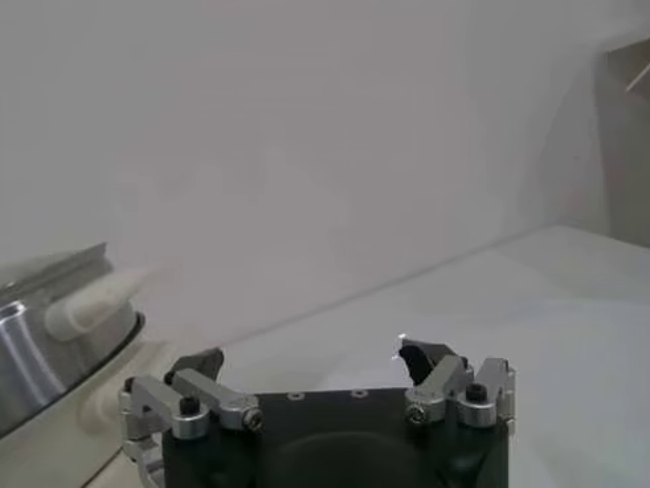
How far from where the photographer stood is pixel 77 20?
21.07 inches

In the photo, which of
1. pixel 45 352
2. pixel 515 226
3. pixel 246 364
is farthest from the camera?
pixel 515 226

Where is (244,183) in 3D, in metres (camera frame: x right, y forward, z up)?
(-0.115, 0.610, 0.085)

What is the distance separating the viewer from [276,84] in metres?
0.57

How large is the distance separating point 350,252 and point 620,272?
0.32 m

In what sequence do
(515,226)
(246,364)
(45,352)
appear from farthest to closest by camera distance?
(515,226)
(246,364)
(45,352)

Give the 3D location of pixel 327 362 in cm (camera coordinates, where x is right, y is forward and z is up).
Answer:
(0.2, 49.0, -13.3)

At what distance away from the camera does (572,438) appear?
0.914 feet

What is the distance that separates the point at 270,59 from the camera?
0.56 metres

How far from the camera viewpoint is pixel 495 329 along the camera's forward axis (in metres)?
0.43

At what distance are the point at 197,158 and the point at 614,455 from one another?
535mm

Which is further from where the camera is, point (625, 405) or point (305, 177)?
point (305, 177)

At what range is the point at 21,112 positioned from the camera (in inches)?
22.07

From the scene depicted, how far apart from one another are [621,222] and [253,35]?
56.3 cm

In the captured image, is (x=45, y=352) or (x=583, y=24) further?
(x=583, y=24)

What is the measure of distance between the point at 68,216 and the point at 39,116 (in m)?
0.14

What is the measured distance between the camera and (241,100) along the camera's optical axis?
57.4cm

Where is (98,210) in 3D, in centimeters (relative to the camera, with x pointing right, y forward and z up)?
(-33.5, 61.7, 5.0)

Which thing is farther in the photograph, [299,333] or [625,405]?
[299,333]

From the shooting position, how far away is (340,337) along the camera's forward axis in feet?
1.77

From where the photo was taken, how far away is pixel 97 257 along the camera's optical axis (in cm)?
33.5

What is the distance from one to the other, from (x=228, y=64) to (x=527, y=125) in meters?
0.40

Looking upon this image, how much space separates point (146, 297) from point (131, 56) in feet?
1.11
